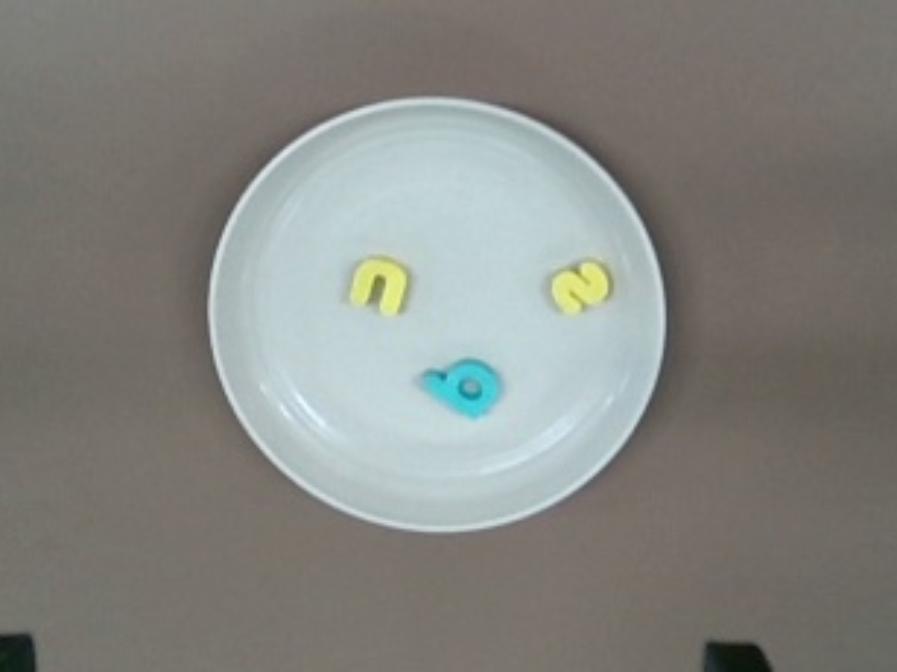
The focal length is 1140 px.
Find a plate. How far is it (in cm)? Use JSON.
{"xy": [279, 401], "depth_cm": 52.3}
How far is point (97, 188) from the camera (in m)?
0.515
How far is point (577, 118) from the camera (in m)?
0.490
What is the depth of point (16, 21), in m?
0.498
